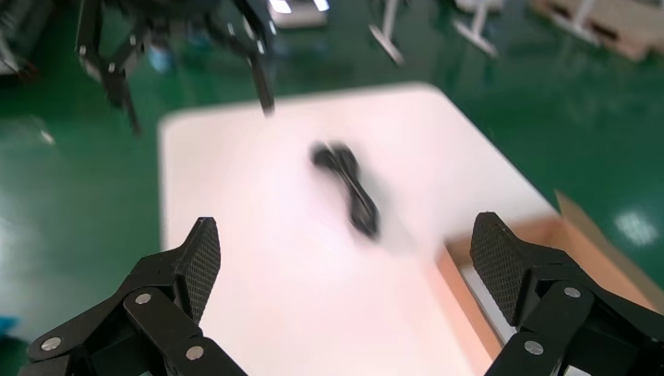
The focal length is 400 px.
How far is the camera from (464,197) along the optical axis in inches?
25.61

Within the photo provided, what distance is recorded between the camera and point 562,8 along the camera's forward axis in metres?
3.190

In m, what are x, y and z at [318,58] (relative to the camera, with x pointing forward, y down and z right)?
(2.478, -0.783, -0.085)

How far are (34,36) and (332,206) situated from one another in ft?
8.283

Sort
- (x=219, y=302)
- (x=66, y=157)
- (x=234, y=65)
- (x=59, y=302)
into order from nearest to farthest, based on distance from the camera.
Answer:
(x=219, y=302) → (x=59, y=302) → (x=66, y=157) → (x=234, y=65)

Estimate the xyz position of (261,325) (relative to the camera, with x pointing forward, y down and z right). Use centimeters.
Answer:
(45.8, 16.0, -8.1)

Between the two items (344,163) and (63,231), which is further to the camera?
(63,231)

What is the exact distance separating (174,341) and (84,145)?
1987mm

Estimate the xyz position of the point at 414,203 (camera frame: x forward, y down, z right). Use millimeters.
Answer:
(628, 25, 127)

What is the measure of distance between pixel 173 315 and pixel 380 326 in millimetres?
416

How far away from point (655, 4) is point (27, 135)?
167.99 inches

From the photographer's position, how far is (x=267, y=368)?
16.70 inches

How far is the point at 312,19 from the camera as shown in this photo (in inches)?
111.26

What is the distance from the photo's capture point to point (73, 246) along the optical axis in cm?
135.1

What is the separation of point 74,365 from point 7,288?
4.950 feet

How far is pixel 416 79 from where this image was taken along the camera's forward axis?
2.356 metres

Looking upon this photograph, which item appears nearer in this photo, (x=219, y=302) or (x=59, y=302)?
(x=219, y=302)

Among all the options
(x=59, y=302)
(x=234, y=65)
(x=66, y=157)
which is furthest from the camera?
(x=234, y=65)

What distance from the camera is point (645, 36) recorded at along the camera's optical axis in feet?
8.955

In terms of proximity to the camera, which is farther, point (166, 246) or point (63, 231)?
point (63, 231)

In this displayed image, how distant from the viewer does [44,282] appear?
123.8 centimetres

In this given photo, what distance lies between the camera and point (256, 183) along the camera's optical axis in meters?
0.628

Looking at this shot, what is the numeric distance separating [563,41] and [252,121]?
2.994m
